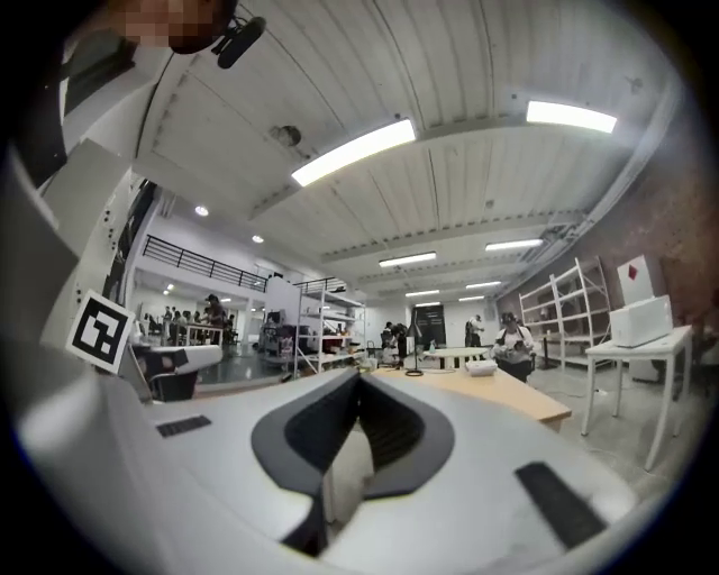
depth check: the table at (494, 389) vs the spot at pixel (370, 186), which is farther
The spot at pixel (370, 186) is farther.
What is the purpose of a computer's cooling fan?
A cooling fan moves air through the computer to carry heat away from its components.
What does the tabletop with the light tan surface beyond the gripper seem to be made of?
Wood or a wood-like laminate.
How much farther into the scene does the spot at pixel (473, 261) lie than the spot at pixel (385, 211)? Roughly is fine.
Depth difference is 1.7 meters.
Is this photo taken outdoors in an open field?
No, it is indoors.
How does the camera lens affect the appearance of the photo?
The wide-angle fisheye lens makes straight lines appear curved and leaves the corners dark.
